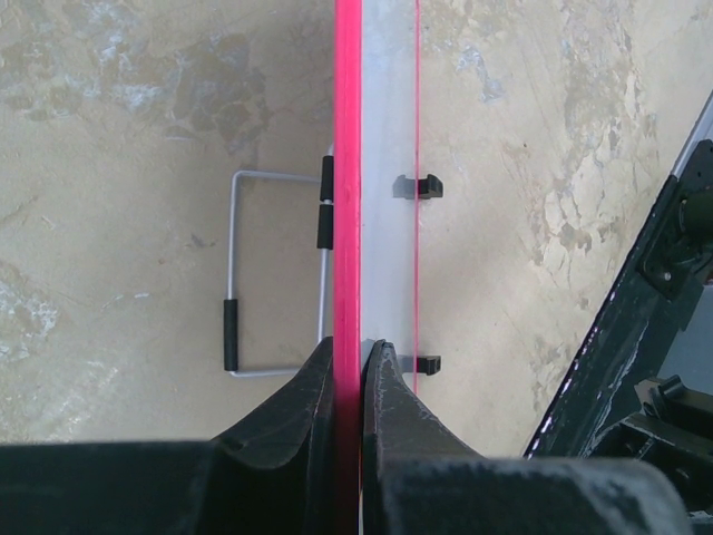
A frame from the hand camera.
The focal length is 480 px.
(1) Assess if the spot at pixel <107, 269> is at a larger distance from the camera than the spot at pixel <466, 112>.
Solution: nope
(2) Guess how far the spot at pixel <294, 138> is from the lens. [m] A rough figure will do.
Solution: 0.38 m
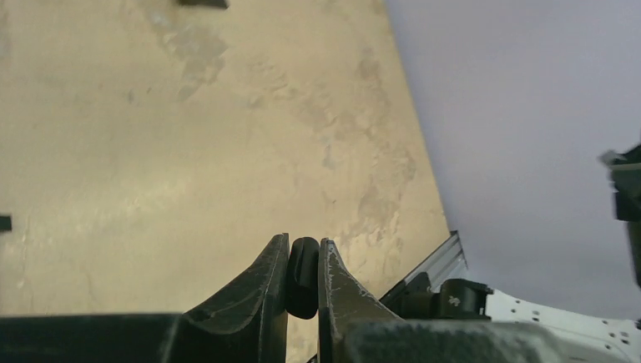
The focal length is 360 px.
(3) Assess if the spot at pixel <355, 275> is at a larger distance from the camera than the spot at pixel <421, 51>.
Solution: nope
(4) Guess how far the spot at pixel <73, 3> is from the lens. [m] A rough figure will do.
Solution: 0.35 m
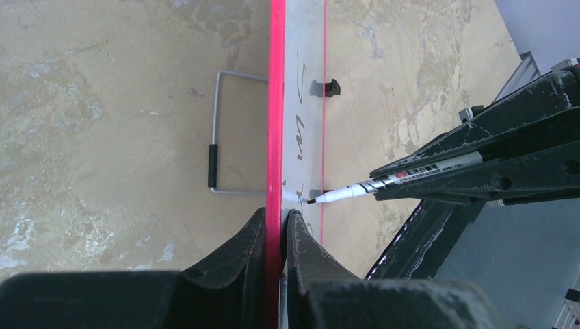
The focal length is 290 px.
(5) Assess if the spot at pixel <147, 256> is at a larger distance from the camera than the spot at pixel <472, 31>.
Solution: nope
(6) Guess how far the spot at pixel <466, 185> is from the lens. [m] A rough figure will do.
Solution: 0.18 m
